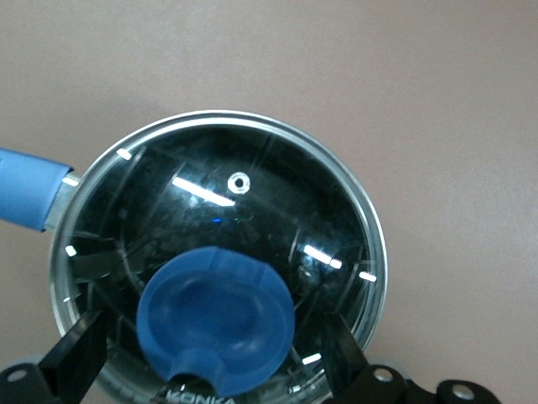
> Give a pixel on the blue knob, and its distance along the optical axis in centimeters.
(x=216, y=319), 15 cm
